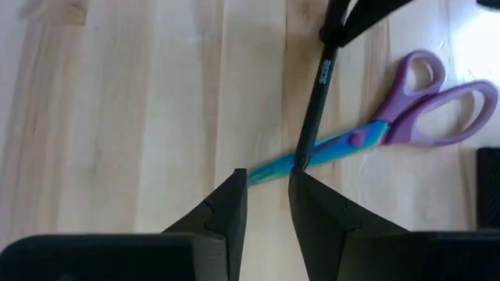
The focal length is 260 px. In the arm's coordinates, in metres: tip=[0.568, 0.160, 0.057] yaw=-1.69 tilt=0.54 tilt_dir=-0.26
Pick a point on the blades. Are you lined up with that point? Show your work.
Blades: pixel (328, 148)
Going straight down, the gripper lands at: (257, 184)
Error right in the picture ≈ 0.048 m
Error up in the picture ≈ 0.024 m
Picture right, in the arm's axes = (cos(yaw), sin(yaw)) = (cos(-1.69), sin(-1.69)) = (-0.119, -0.993)
Picture up, in the arm's axes = (-sin(yaw), cos(yaw)) = (0.993, -0.119)
Move = error right · picture right + error up · picture up = 0.048 · (-0.119, -0.993) + 0.024 · (0.993, -0.119) = (0.018, -0.051) m
Goal = tip + move = (0.568, 0.160) + (0.018, -0.051) = (0.586, 0.109) m
Length of the move = √(0.018² + (-0.051)²) = 0.054 m
Lined up (within 0.02 m)? 0.054 ≥ 0.02, so no
